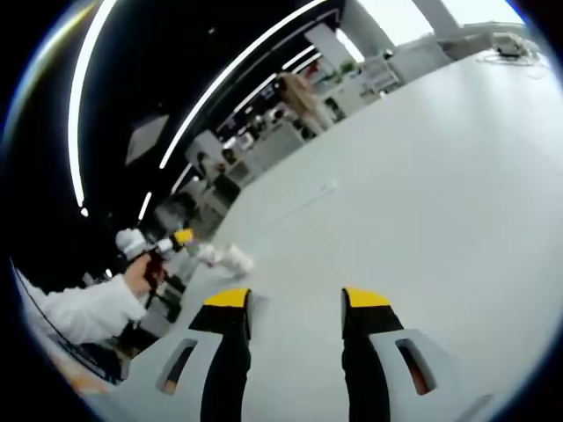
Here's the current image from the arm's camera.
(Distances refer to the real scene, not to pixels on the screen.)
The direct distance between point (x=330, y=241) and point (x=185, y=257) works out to 6.8 feet.
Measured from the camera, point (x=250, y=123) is 11.2 feet away.
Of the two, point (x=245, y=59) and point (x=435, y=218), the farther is point (x=245, y=59).
